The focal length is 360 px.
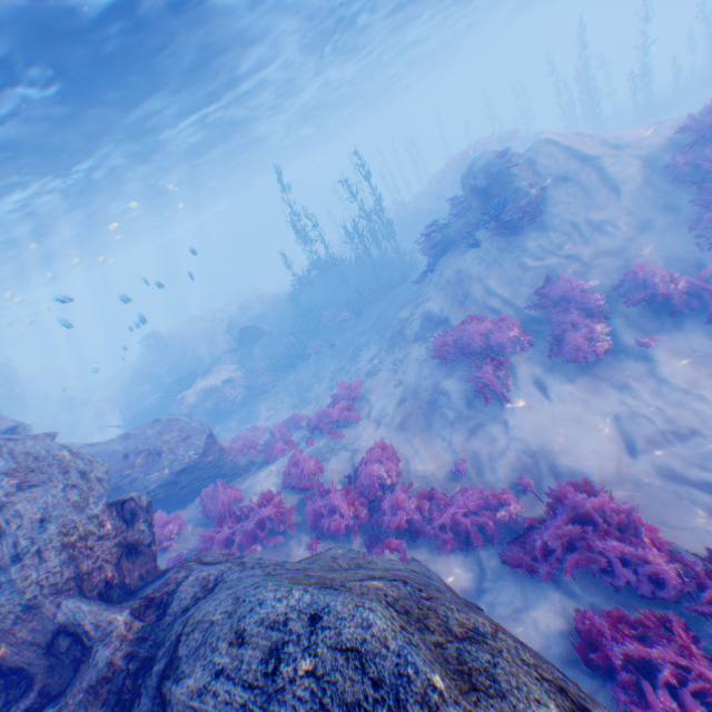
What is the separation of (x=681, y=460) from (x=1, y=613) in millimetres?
10730

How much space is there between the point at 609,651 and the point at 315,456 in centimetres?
693

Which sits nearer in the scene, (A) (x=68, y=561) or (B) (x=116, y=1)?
(A) (x=68, y=561)

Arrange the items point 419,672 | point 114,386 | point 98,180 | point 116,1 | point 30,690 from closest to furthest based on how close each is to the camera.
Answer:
point 419,672 → point 30,690 → point 116,1 → point 98,180 → point 114,386

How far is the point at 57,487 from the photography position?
547 cm

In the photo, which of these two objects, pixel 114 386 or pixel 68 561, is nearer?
pixel 68 561

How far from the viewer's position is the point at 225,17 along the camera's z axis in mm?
12320

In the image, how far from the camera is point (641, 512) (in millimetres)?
5977

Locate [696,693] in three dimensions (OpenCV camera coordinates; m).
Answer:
(3.40, 3.36, 3.55)

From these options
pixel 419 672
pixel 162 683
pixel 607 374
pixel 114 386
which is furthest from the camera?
pixel 114 386

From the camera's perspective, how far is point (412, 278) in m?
20.8

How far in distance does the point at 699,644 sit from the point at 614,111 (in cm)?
4556

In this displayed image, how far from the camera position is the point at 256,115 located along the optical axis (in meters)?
23.9

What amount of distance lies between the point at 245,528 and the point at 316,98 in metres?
31.0

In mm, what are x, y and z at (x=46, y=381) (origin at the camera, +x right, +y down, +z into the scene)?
(-28883, 2333, 33188)

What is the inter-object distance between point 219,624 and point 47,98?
16.1 m

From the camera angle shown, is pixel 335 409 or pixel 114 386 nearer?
pixel 335 409

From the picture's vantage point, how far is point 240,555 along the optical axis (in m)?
5.43

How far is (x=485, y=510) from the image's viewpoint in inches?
279

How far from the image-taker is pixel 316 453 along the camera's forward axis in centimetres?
1051

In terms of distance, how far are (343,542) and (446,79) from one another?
69.2m

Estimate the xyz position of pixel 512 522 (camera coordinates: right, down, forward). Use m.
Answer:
(2.98, 3.17, 6.78)

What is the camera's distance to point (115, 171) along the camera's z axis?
20.3 m
